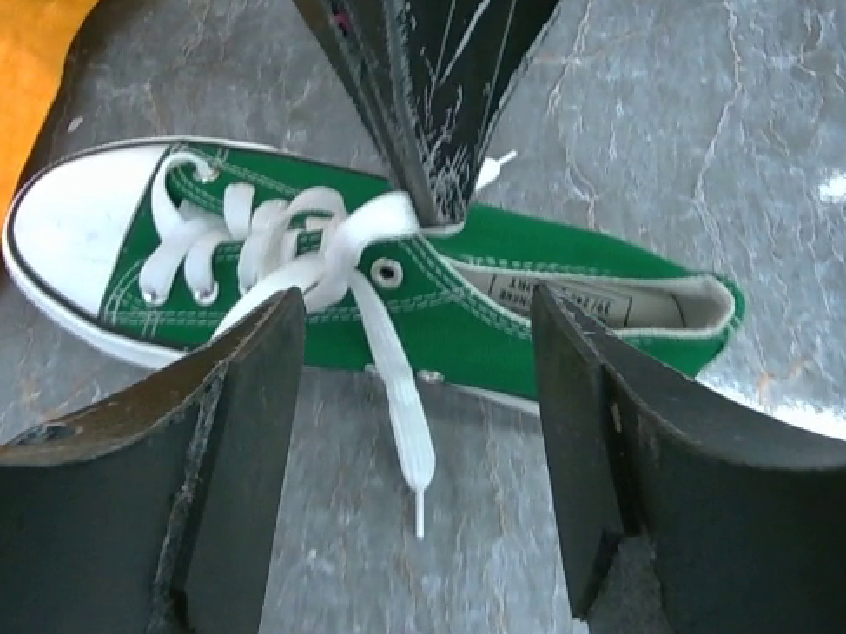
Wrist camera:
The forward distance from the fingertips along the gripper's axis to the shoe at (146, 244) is 6.4 cm.
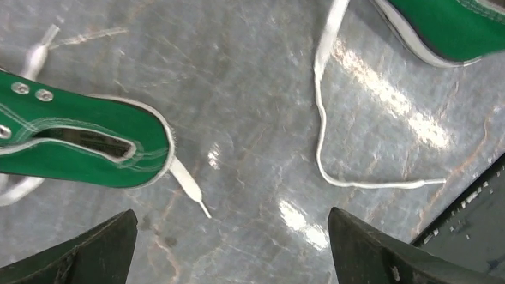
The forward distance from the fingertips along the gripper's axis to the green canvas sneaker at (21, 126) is 7.7 cm.
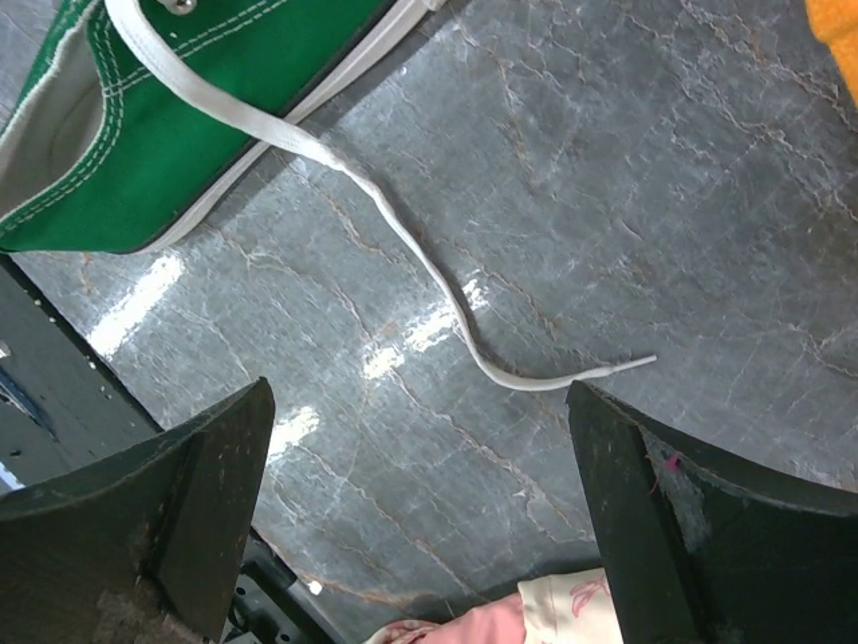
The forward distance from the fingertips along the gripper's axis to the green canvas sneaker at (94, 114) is 9.1 cm.
